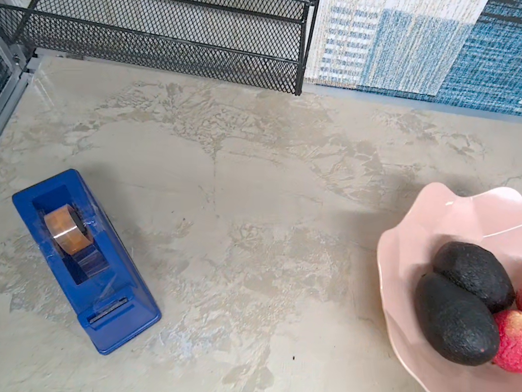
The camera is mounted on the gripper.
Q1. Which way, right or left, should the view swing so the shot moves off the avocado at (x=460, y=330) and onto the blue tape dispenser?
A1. left

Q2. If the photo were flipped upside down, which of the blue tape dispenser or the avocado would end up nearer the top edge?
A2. the avocado

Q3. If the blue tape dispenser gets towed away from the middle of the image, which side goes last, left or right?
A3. right

